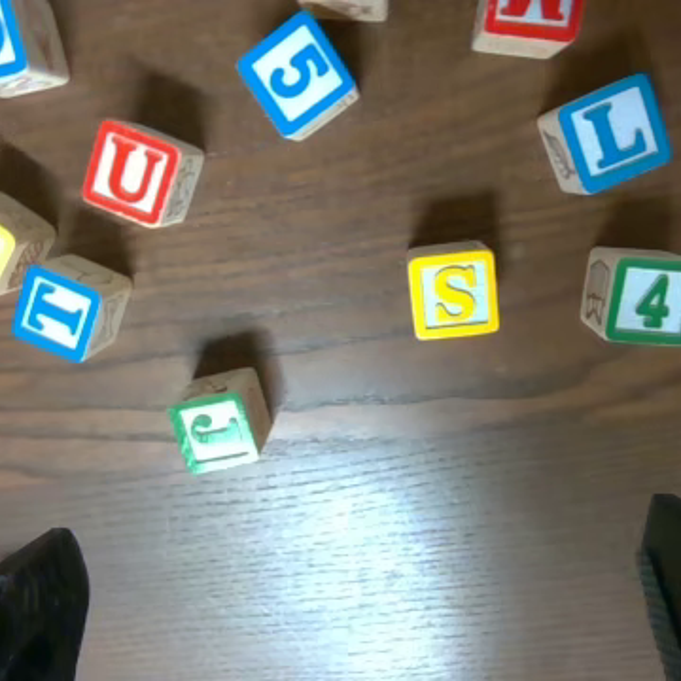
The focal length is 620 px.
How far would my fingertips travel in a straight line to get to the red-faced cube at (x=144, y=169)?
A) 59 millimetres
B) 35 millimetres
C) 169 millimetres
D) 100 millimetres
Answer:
C
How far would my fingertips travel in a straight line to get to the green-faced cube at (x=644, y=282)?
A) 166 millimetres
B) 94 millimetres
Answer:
A
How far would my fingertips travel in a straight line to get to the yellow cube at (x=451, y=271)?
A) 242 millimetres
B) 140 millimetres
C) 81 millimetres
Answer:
B
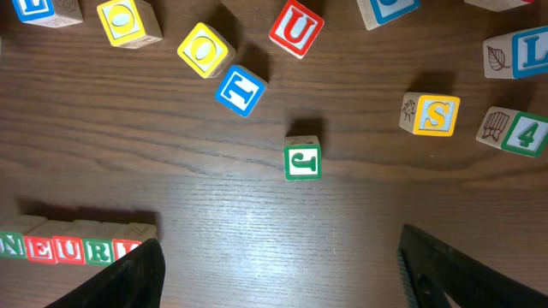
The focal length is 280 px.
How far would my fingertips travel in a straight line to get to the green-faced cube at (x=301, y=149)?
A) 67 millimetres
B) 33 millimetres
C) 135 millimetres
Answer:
C
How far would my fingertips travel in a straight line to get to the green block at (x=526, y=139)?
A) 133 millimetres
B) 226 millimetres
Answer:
B
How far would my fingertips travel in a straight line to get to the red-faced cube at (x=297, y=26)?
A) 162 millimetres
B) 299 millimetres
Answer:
A
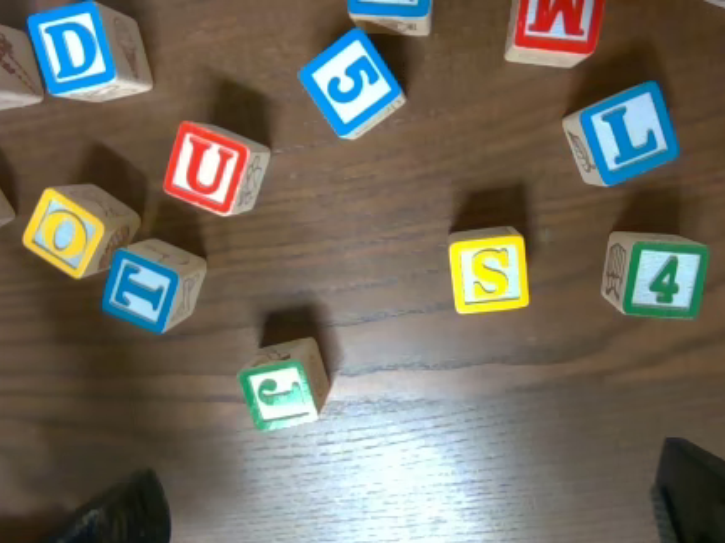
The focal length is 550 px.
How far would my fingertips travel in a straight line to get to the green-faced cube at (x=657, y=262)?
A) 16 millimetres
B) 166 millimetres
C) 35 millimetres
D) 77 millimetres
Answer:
B
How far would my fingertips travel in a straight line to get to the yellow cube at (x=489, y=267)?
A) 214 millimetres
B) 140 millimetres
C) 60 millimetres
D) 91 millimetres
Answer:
B
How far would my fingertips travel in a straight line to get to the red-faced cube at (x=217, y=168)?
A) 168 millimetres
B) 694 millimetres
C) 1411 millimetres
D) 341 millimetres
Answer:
A
